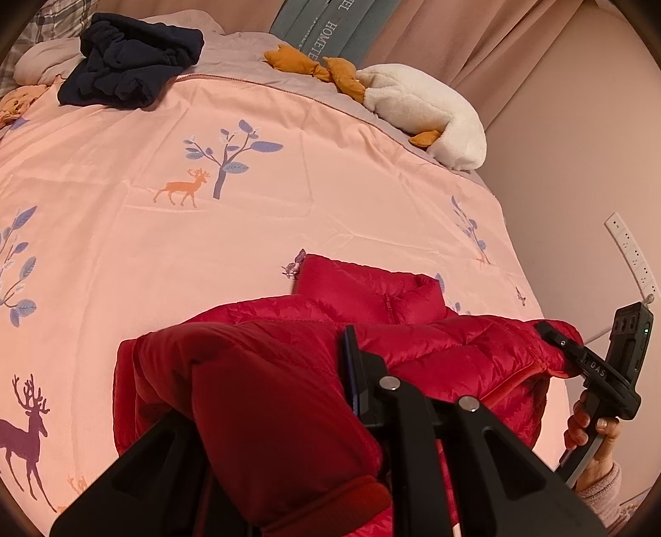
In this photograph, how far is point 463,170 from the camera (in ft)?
2.45

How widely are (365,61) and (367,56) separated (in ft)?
0.10

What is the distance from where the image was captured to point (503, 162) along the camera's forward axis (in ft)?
3.66

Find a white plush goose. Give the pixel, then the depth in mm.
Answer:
(424, 108), 598 mm

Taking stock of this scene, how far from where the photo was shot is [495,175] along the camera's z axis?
1.17 meters

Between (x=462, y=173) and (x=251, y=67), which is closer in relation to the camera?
(x=251, y=67)

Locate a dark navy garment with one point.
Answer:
(129, 66)

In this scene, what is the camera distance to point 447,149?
0.63m

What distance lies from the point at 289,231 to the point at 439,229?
1.132ft

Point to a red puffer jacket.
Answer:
(416, 324)

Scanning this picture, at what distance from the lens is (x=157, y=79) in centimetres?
28.9

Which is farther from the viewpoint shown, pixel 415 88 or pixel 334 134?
pixel 415 88

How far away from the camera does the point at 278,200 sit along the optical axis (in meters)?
0.34

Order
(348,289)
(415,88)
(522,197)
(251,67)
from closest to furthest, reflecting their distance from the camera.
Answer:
(348,289) < (251,67) < (415,88) < (522,197)

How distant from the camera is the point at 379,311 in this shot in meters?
0.27

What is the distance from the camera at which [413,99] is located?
592mm

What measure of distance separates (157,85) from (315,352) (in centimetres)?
50.7

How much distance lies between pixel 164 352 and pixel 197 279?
15.5 centimetres

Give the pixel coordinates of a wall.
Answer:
(585, 184)

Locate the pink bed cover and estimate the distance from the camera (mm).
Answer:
(205, 230), 255 mm

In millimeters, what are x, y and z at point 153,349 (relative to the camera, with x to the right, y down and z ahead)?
(-72, 33, 84)

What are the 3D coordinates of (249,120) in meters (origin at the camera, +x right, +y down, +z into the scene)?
(-0.159, -0.291, 0.432)
